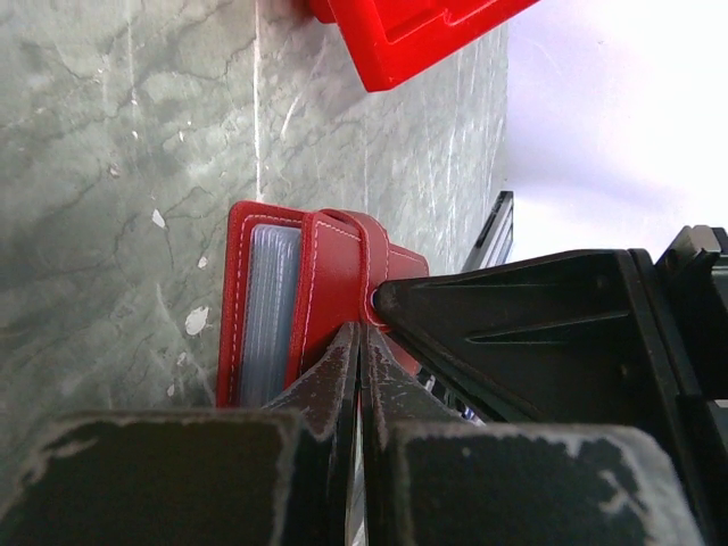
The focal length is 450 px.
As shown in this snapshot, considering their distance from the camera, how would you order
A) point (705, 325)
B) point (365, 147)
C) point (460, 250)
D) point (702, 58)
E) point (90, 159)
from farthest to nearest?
point (702, 58)
point (460, 250)
point (365, 147)
point (705, 325)
point (90, 159)

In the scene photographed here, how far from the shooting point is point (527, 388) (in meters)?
0.132

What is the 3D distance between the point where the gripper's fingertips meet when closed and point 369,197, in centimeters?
7.8

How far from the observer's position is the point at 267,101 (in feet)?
0.439

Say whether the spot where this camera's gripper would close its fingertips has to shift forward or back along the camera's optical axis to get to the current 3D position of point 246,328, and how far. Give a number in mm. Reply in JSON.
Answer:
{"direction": "back", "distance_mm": 21}

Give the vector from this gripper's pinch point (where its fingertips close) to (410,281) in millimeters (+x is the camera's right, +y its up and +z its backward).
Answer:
(16, 17, -11)

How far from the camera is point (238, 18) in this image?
11.9 centimetres

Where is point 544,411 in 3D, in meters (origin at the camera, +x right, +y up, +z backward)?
(0.052, -0.039, -0.126)

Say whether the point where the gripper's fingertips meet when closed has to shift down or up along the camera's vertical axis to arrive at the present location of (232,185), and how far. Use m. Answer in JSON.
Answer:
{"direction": "up", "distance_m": 0.044}

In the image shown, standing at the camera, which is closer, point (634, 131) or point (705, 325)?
point (705, 325)

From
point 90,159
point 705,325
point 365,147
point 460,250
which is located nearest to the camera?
point 90,159

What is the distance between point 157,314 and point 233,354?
0.028 meters

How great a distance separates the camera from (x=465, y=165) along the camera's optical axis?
37.0 centimetres

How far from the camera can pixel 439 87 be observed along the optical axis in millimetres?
284

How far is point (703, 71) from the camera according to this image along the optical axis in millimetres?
473

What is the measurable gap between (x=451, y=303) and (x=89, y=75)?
117 millimetres

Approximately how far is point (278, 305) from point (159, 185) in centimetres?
4.4

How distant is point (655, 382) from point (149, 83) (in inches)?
5.58

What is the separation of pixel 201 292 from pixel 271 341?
0.94 inches

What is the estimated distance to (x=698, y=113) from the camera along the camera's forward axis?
493 millimetres

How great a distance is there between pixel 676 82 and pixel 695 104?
0.033 m

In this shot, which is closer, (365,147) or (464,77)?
(365,147)

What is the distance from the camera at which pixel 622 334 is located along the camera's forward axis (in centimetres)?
12.9

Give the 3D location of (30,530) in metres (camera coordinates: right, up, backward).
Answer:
(-0.022, -0.017, -0.029)

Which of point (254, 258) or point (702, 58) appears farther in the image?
point (702, 58)

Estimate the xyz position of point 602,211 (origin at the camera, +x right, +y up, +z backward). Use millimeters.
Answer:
(322, 87, -595)

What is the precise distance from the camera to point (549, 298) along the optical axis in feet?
0.480
